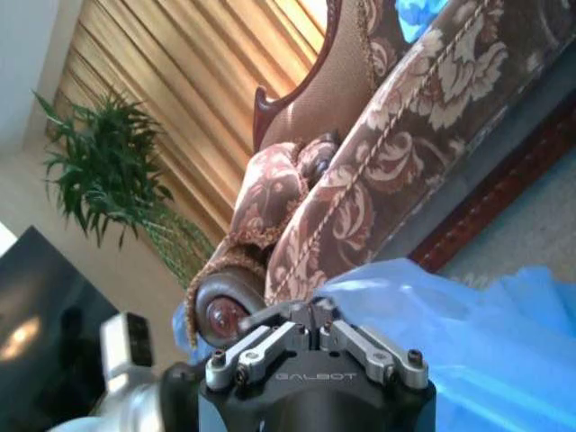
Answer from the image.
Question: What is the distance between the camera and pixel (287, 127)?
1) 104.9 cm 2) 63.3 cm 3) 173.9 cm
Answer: 3)

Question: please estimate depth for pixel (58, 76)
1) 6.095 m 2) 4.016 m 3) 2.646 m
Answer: 3)

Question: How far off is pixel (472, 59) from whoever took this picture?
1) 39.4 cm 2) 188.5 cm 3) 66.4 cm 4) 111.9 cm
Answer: 3)

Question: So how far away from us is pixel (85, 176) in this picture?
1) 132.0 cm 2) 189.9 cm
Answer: 2)

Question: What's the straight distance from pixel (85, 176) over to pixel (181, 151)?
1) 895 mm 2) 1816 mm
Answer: 1)

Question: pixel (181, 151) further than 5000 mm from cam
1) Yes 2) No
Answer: 2)

